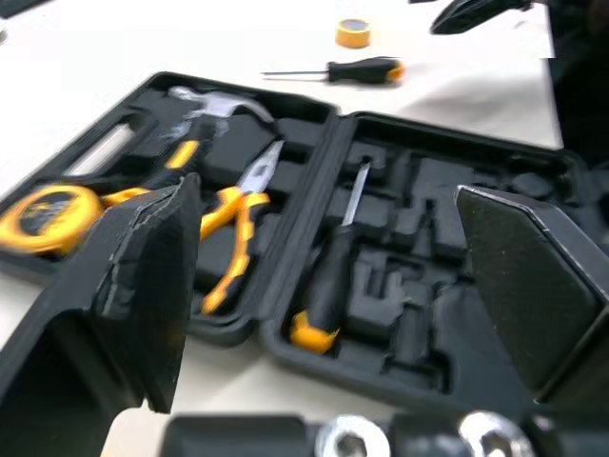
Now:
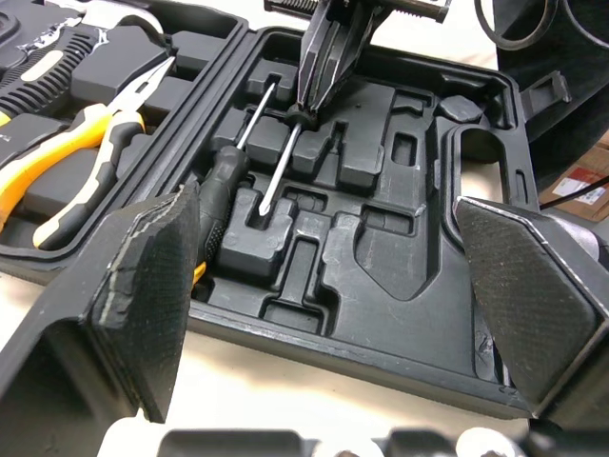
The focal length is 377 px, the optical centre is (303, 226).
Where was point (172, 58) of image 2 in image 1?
[281, 143]
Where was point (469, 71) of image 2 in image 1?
[536, 151]
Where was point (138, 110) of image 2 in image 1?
[265, 192]
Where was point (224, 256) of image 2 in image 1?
[348, 321]
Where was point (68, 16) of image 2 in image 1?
[191, 108]
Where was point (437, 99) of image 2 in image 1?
[510, 176]
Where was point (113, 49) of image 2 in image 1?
[233, 136]
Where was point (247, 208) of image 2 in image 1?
[364, 279]
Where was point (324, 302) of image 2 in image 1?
[437, 363]
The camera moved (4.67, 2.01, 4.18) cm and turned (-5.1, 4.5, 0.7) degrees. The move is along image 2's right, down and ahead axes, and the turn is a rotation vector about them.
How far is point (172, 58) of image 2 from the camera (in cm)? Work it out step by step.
In image 1: (281, 143)
Lens distortion: small
Without the rotation = (281, 143) rotated by (5.1, -4.5, -0.7) degrees = (249, 107)
Shift in x = 249 − 172 = 77 px
Pixels from centre = 249 − 303 = -54 px
Depth = (focal length × move right − pixels from centre × move ahead) / shift = (377 × 4.67 − (-54) × 4.18) / 77 = (1760.59 − (-225.72)) / 77 = 1986.31 / 77 = 25.8 cm
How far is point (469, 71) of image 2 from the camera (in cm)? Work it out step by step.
In image 1: (536, 151)
Lens distortion: small
Without the rotation = (536, 151) rotated by (5.1, -4.5, -0.7) degrees = (500, 117)
Shift in y = 117 − 71 = 46 px
Pixels from centre = 117 − 226 = -109 px
Depth = (focal length × move down − pixels from centre × move ahead) / shift = (377 × 2.01 − (-109) × 4.18) / 46 = (757.77 − (-455.62)) / 46 = 1213.39 / 46 = 26.4 cm
